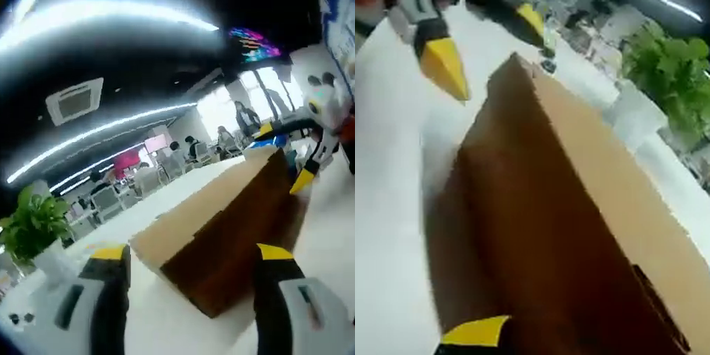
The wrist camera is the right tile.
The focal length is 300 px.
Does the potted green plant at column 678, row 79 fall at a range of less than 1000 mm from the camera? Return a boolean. True
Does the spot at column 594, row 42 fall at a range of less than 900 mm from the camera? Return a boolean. False
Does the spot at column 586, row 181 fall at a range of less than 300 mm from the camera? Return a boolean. True
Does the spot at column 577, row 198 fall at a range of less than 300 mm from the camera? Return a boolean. True
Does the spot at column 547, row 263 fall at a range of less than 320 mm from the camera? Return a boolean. True
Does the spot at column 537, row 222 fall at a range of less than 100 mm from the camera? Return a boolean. False
